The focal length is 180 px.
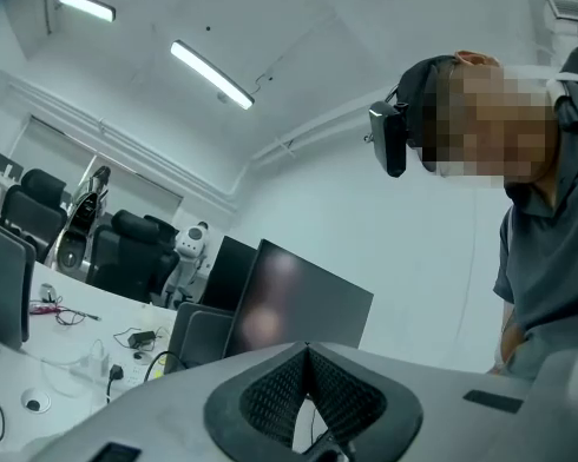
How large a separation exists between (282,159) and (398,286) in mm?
2677

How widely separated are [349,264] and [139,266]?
5.146ft

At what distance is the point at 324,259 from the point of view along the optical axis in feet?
4.925

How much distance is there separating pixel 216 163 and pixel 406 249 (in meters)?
2.922

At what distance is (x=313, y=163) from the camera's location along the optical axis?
7.607 feet

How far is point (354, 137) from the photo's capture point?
196.7 cm

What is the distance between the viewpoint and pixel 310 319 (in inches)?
17.30

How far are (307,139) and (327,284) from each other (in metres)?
2.172

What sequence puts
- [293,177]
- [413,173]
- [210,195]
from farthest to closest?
[210,195] > [293,177] > [413,173]

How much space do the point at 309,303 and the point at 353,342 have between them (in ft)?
1.190

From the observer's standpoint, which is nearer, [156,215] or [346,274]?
[346,274]

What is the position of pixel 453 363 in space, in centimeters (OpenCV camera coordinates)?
(84.1, 65.4, 53.5)

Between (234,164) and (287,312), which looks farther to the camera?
(234,164)

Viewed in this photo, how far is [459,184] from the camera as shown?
92.8cm

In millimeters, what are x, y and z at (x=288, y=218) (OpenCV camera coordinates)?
(-8, -150, 2143)

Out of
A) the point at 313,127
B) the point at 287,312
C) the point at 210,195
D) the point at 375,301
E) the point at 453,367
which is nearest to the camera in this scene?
the point at 287,312

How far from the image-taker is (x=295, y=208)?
2142mm

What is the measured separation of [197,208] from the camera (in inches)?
117.40

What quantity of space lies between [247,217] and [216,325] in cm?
268.8

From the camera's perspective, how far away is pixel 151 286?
117.4 cm

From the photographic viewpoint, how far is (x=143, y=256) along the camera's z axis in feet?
3.605

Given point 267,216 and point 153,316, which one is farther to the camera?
point 267,216

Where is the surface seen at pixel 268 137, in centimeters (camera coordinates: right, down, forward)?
(-33.4, -148.1, 270.0)
